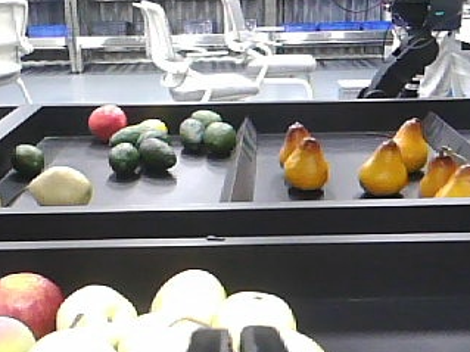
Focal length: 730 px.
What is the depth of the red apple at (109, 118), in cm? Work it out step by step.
Actual span ≈ 7.7 cm
Endpoints: (92, 133), (120, 109)
Span in the image = sqrt((120 - 92)^2 + (133 - 109)^2) = 37 px
Distance = focal length * actual span / span in the image = 730 * 7.7 / 37 = 151.9 cm
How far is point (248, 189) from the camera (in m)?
1.210
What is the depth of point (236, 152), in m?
1.305
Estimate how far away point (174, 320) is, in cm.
65.4
